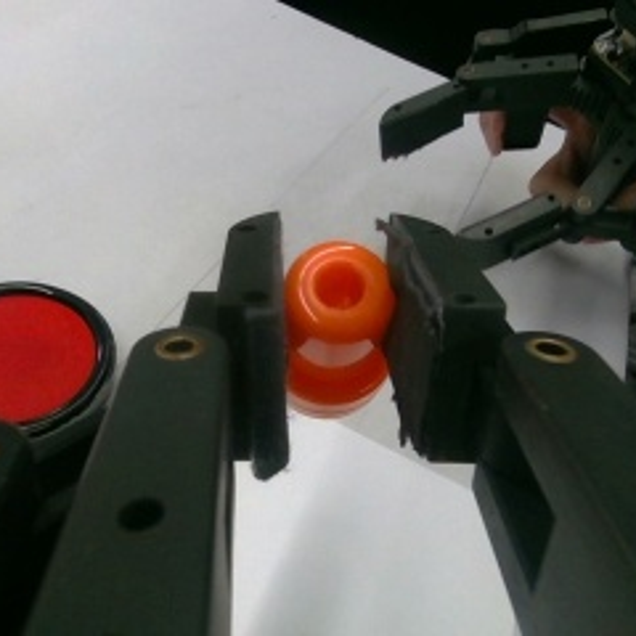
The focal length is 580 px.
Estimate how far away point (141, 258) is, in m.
0.261
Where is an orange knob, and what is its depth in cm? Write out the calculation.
Pixel: (337, 287)
Edge pixels: (339, 242), (339, 414)
Apparent span = 414 - 242 = 172 px
Actual span ≈ 3.3 cm
Distance = focal length · actual span / apparent span = 580 · 3.3 / 172 = 11.1 cm
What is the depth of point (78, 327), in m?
0.214
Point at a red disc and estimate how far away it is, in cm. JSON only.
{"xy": [11, 353], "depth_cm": 20.1}
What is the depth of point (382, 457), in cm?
22.5
